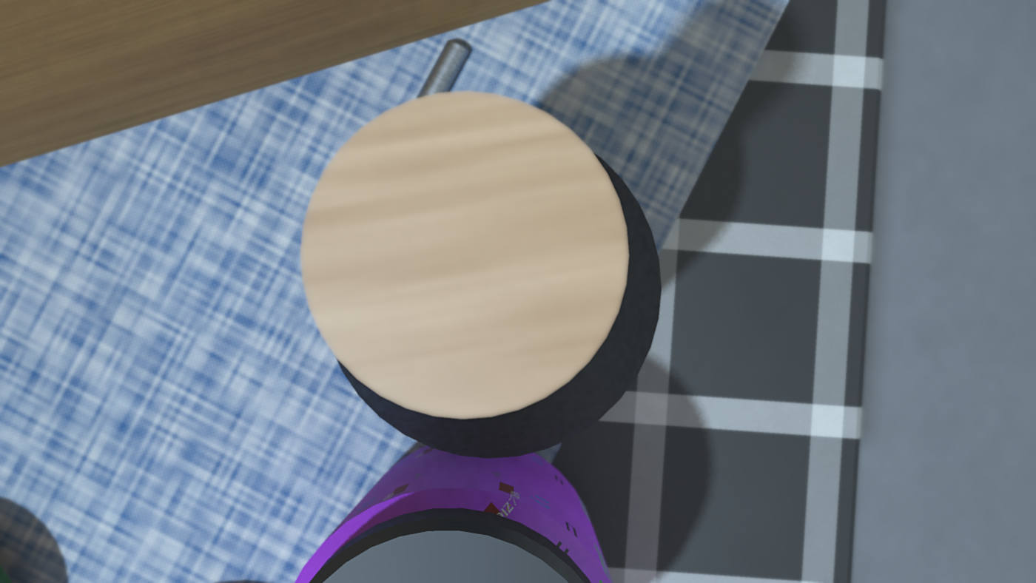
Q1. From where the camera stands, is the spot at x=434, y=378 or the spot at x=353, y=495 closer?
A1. The spot at x=434, y=378.

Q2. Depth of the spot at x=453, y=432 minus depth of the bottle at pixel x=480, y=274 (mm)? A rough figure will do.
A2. 78 mm.

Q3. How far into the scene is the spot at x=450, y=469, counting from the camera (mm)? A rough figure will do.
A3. 253 mm.

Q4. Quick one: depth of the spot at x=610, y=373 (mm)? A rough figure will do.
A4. 178 mm.

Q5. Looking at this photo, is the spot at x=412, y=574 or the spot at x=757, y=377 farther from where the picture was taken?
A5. The spot at x=757, y=377.

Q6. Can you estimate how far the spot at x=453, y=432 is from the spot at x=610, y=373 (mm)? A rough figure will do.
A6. 27 mm.

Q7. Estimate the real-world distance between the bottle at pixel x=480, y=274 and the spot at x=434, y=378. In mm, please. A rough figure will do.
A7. 10 mm.

